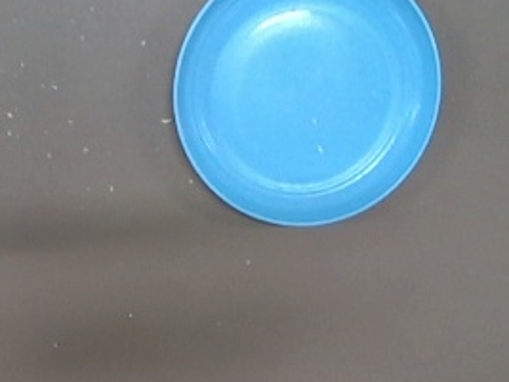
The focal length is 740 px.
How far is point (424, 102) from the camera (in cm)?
55.4
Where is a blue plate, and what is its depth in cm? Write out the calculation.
Pixel: (307, 75)
Endpoints: (174, 88), (439, 88)
Span in the image = 439 - 174 = 265 px
Physical span ≈ 19.8 cm
Depth = focal length · physical span / span in the image = 740 · 19.8 / 265 = 55.3 cm
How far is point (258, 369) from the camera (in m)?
0.63
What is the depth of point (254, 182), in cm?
57.6
